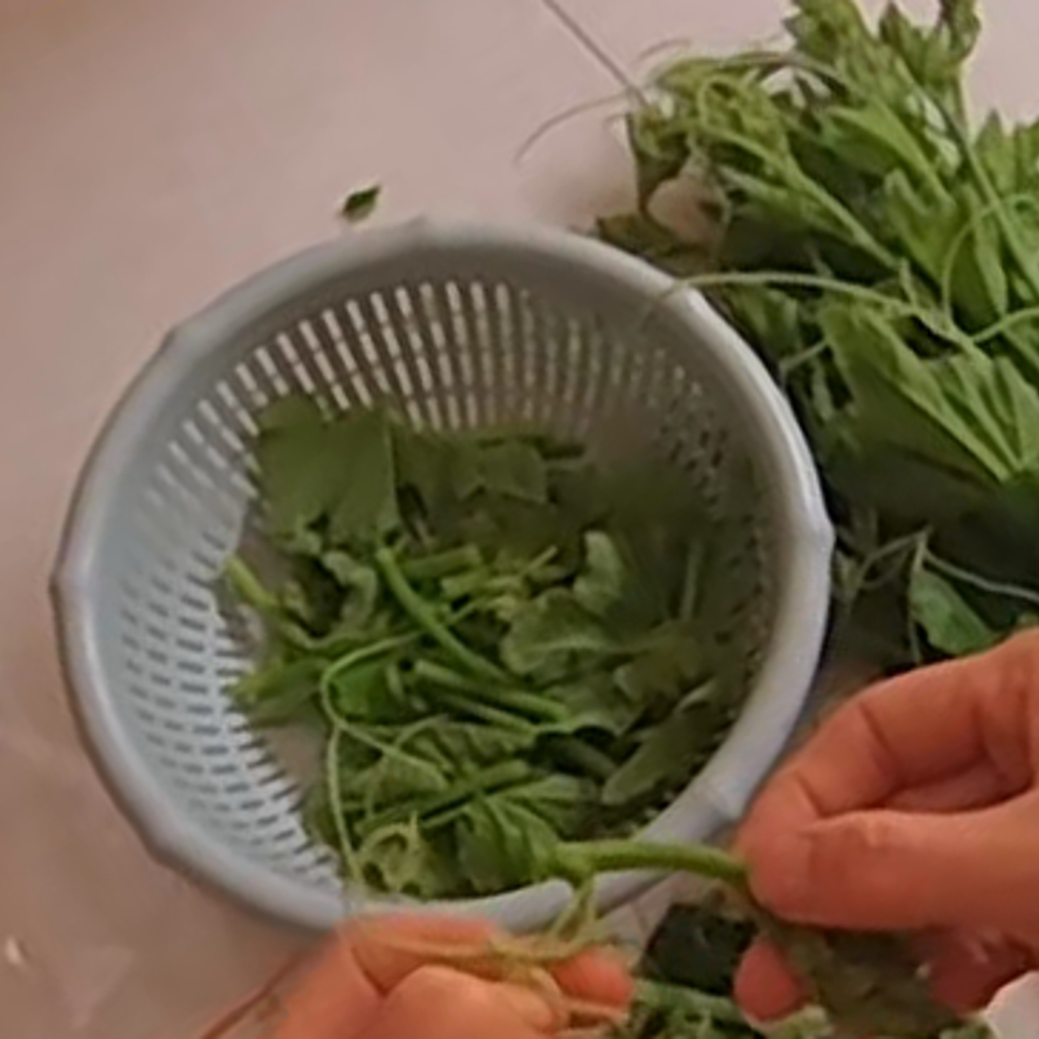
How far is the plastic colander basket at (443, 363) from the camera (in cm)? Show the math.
Edge pixels: (50, 578), (832, 578)
Real size ≈ 31.5 cm
Size in the image = 832 − 50 = 782 px
Focal length ≈ 1920 px
Distance = focal length × real size ÷ size in the image = 1920 × 31.5 ÷ 782 = 77.3 cm
